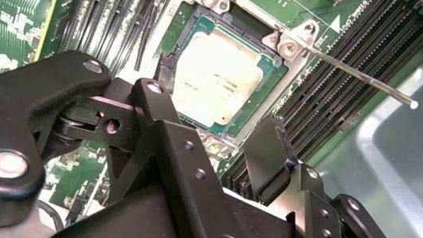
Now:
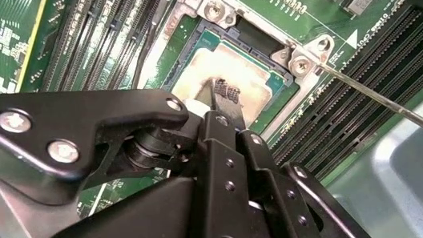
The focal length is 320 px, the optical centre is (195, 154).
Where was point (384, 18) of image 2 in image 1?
[363, 4]
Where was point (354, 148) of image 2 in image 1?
[340, 127]
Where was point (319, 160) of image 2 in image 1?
[307, 139]
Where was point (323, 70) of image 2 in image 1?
[309, 53]
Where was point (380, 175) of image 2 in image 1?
[364, 152]
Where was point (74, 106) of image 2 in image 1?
moved
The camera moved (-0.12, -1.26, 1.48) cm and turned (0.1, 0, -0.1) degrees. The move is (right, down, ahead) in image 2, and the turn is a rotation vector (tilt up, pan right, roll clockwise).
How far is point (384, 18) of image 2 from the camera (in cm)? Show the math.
Same point in image 1: (363, 4)
Lens distortion: small
With the camera's turn undone = (363, 4) rotated by (-0.1, 0, 0.1) degrees = (363, 5)
Shift in x = 363 - 384 = -21 px
Pixels from centre = 363 - 195 = 168 px
Depth = (focal length * move right - pixels from centre * move ahead) / shift = (320 * (-0.12) - 168 * 1.48) / (-21) = (-38.4 - 248.64) / (-21) = -287.04 / (-21) = 13.7 cm
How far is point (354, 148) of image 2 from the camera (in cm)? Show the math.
Same point in image 1: (340, 127)
Lens distortion: small
With the camera's turn undone = (340, 127) rotated by (-0.1, 0, 0.1) degrees = (340, 128)
Shift in y = 128 - 148 = -20 px
Pixels from centre = 128 - 154 = -26 px
Depth = (focal length * move down - pixels from centre * move ahead) / shift = (320 * (-1.26) - (-26) * 1.48) / (-20) = (-403.2 - (-38.48)) / (-20) = -364.72 / (-20) = 18.2 cm
